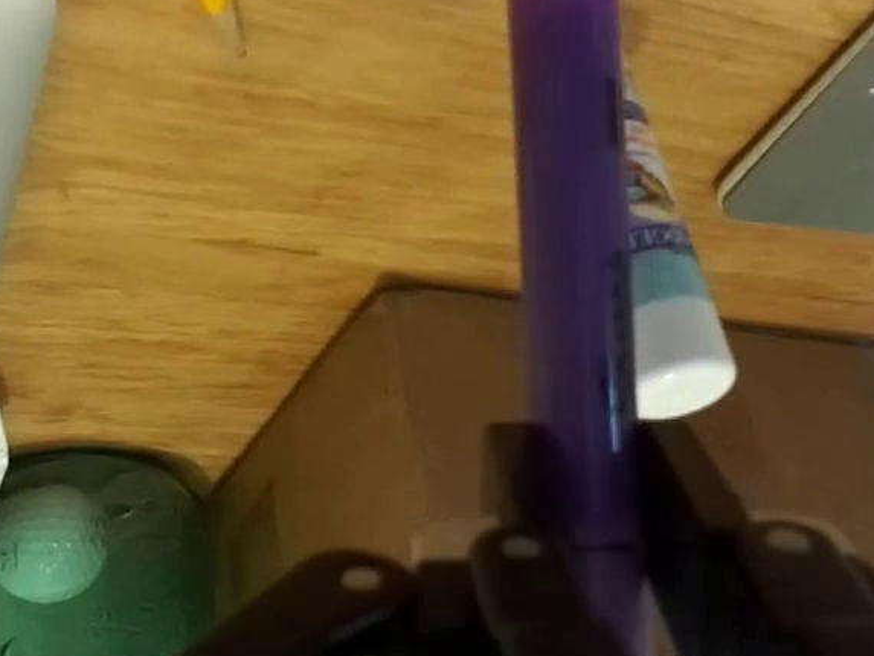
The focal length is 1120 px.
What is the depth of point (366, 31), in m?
0.243
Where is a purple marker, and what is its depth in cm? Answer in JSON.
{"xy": [566, 61], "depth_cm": 17.2}
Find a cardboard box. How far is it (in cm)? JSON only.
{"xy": [356, 473], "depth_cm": 33.2}
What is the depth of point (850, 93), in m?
0.280
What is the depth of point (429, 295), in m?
0.332
